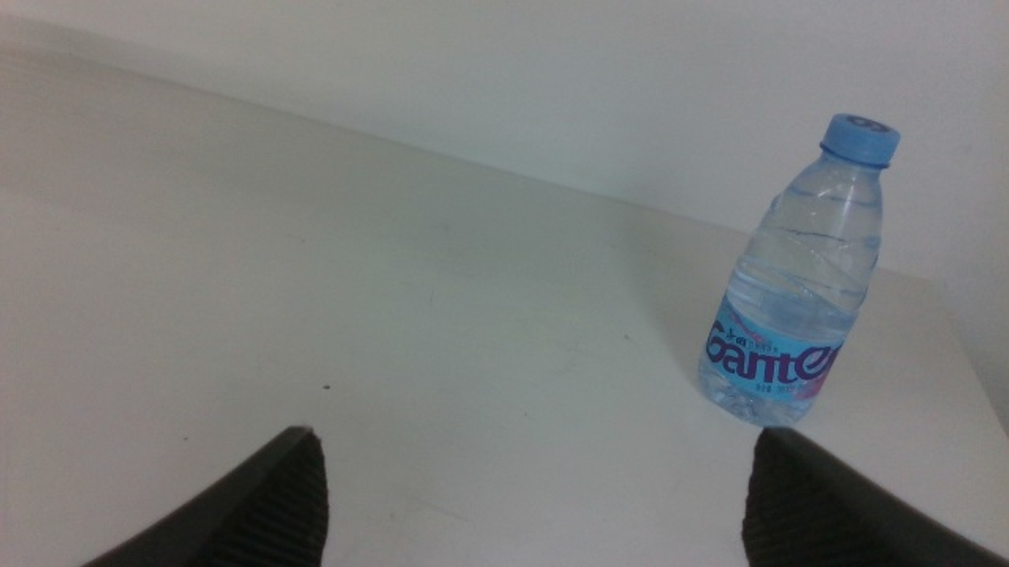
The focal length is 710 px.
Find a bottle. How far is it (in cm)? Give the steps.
Pixel: (796, 289)
Opposite edges: (741, 418), (869, 120)
Apparent size = √((869 - 741)² + (418 - 120)²) = 324 px
True size ≈ 16.7 cm
Distance = focal length · true size / apparent size = 710 · 16.7 / 324 = 36.6 cm
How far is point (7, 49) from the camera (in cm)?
71.6
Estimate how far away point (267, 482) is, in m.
0.09
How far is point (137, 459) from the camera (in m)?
0.31
